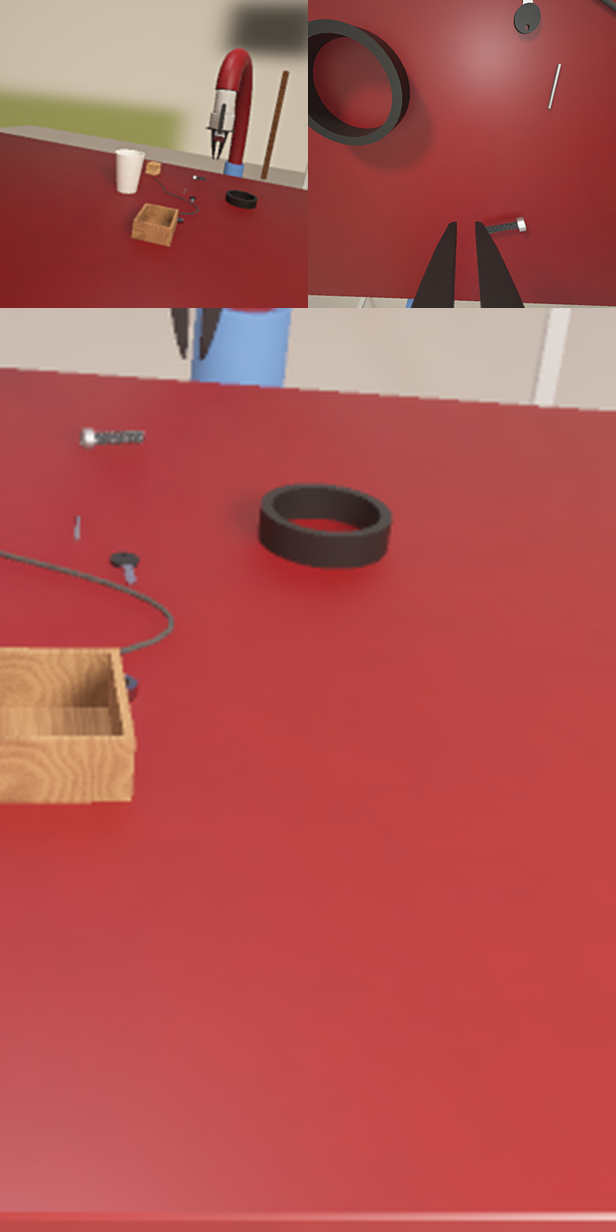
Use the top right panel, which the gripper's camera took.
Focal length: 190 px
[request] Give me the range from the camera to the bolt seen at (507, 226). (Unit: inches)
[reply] about 8.9 inches
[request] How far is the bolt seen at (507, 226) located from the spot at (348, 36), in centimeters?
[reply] about 22.9 centimeters
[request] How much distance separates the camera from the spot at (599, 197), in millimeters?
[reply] about 218 millimeters
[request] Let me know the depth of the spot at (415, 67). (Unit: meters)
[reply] about 0.164 meters
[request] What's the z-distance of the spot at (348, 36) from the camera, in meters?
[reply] about 0.134 meters
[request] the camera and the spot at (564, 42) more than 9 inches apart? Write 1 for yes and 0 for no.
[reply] 0
